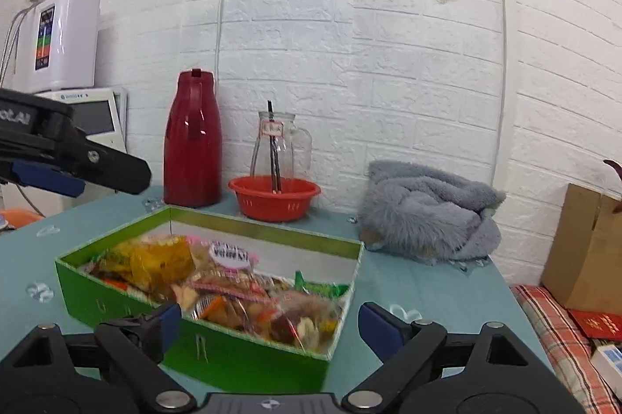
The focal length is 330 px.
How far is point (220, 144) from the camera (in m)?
0.703
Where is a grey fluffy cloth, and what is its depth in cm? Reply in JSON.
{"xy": [429, 216], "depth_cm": 47.7}
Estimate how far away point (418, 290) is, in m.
0.409
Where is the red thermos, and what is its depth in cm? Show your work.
Pixel: (192, 141)
Edges: (164, 137), (222, 138)
Span in pixels = √((222 - 164)² + (138 - 137)²) = 58 px
True span ≈ 12.7 cm
Distance = focal length · true span / span in pixels = 330 · 12.7 / 58 = 72.3 cm
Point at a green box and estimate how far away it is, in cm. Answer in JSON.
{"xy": [131, 304], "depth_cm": 24.3}
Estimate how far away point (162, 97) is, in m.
0.792
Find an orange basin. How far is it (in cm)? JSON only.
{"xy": [274, 198], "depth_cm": 59.1}
